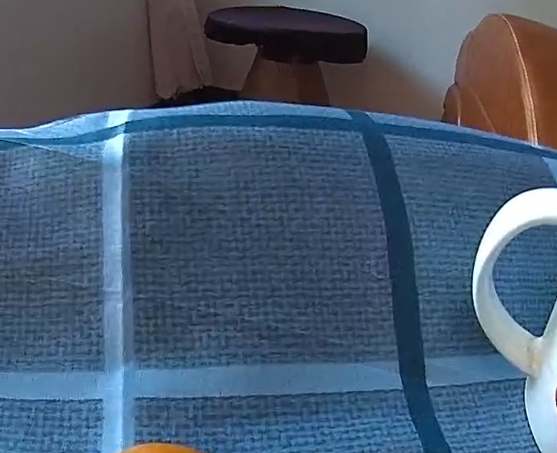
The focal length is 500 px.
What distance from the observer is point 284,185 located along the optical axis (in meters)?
0.188

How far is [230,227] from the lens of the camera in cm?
18.0

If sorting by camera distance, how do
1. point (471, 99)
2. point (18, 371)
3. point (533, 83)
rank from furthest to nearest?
point (471, 99) > point (533, 83) > point (18, 371)

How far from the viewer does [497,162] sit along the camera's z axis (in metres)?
0.215

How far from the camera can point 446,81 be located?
2.065 m

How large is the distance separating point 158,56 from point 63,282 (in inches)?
83.33

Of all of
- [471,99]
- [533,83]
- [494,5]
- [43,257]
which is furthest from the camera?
[494,5]

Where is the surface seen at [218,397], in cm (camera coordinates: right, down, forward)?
(-1.8, 5.5, 15.1)

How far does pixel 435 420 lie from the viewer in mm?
159

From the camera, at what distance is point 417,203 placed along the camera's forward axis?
7.72 inches

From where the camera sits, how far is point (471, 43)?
4.614ft

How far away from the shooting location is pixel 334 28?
67.06 inches

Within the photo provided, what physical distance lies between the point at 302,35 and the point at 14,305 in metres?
1.663

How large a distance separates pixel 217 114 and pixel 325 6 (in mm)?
2097

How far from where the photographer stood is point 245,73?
2.107m

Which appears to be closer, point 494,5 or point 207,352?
point 207,352

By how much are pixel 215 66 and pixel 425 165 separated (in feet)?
6.937

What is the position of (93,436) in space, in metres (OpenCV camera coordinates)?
(-0.055, 0.064, 0.133)

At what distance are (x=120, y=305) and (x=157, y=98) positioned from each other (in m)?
2.162

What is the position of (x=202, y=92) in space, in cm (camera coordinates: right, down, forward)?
(-32.2, -62.8, 223.4)

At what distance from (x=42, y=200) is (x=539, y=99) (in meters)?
0.983

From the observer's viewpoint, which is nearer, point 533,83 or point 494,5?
point 533,83

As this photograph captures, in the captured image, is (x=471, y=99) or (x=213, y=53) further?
(x=213, y=53)
